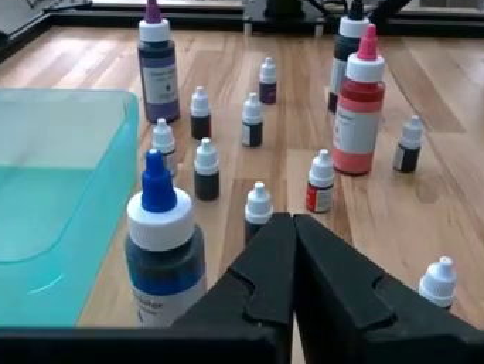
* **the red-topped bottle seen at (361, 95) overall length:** 0.12 metres
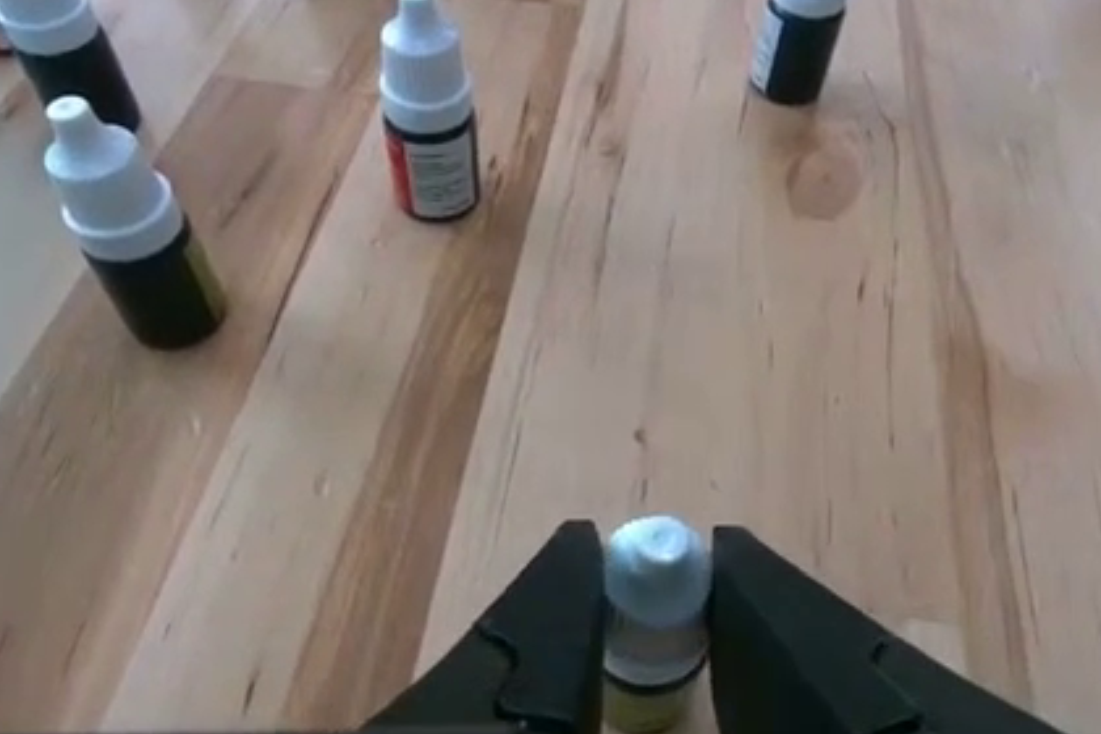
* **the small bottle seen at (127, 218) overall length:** 0.05 metres
